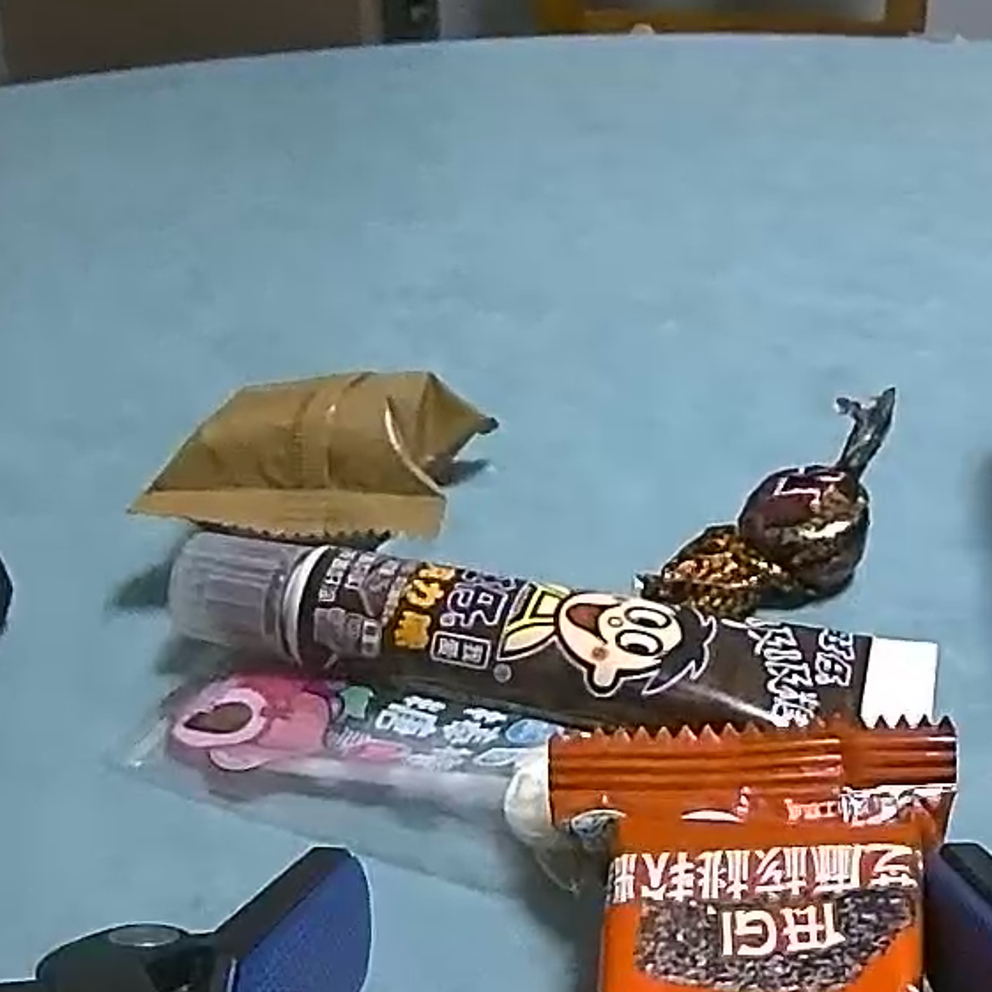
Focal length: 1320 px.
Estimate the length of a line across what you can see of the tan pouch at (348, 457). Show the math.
Physical size: about 6.1 cm
Opposite edges: (170, 457), (464, 457)
Size in pixels = 464 - 170 = 294 px
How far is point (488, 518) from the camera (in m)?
0.28
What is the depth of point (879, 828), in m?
0.16
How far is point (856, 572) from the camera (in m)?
0.25
